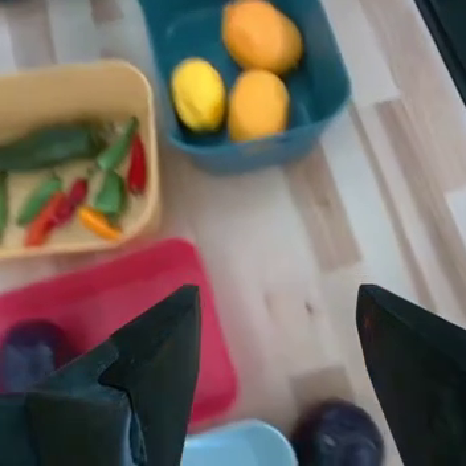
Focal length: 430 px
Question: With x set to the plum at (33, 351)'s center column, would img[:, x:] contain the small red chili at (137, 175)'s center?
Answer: yes

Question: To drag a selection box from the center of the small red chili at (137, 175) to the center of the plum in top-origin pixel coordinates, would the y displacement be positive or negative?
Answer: positive

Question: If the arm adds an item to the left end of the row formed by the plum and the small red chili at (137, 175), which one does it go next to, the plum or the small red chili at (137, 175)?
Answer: the plum

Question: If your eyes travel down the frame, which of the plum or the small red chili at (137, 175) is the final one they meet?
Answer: the plum

